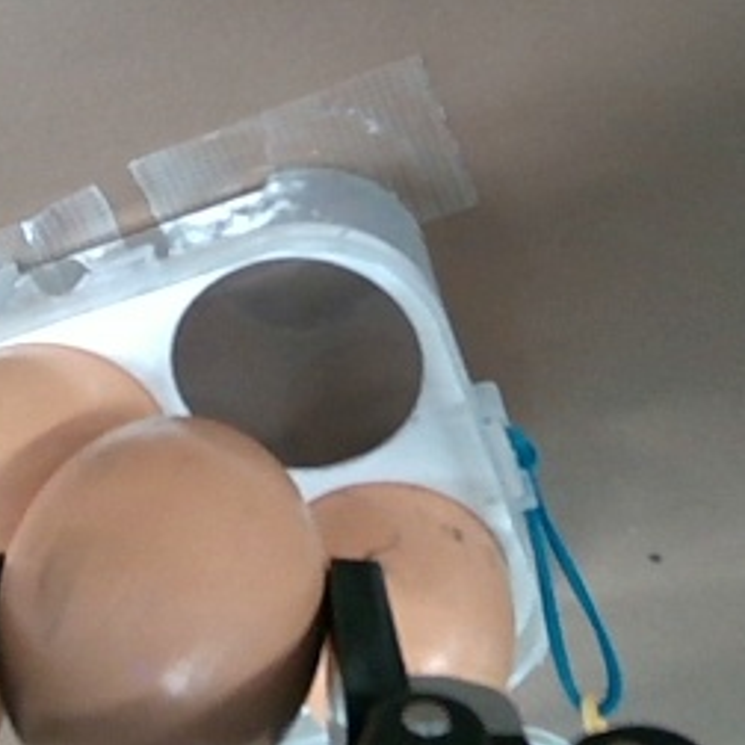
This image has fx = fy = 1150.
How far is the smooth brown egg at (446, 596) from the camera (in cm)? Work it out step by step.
Real span ≈ 3.8 cm
Edge pixels: (369, 485), (506, 682)
Apparent span = √((506 − 369)² + (682 − 485)²) = 240 px
Depth = focal length × real span ÷ apparent span = 1150 × 3.8 ÷ 240 = 18.2 cm
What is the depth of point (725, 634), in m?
0.239
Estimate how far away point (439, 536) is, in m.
0.184
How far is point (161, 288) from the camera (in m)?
0.191
